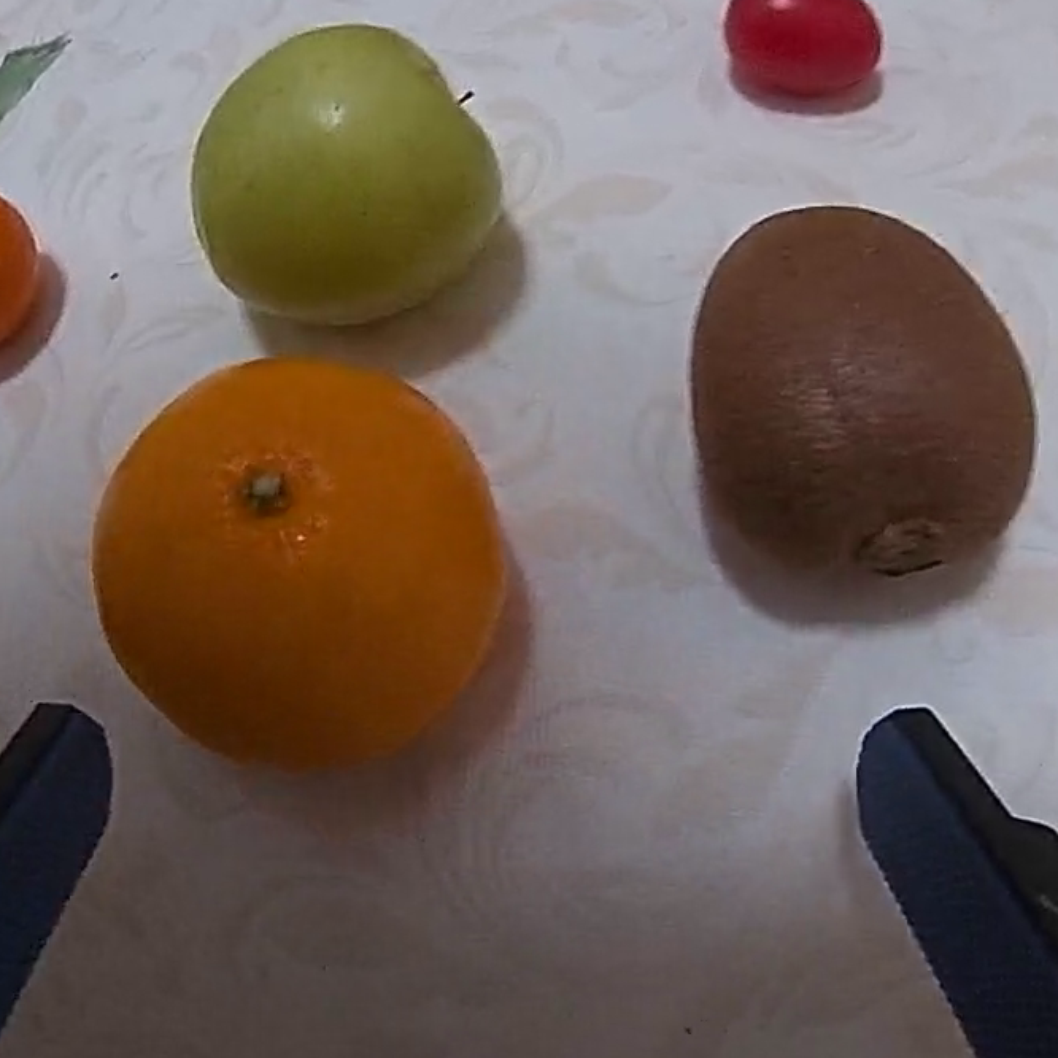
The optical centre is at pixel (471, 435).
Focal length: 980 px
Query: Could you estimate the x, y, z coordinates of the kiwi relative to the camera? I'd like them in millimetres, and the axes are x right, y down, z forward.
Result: [50, -8, 121]
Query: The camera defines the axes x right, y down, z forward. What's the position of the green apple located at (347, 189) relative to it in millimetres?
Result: [-21, -42, 149]
